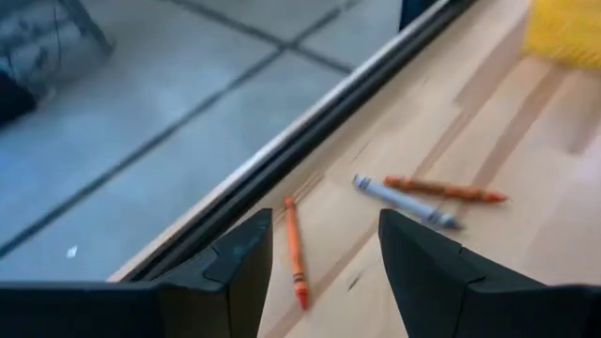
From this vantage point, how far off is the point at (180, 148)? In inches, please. Depth: 63.7 inches.
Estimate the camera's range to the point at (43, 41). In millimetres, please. Its depth is about 2549 millimetres.
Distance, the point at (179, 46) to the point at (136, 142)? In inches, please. About 37.8 inches.
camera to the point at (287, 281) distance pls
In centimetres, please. Roughly 22.3 centimetres.
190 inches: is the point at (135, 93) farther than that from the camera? no
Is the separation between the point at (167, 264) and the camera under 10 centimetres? no
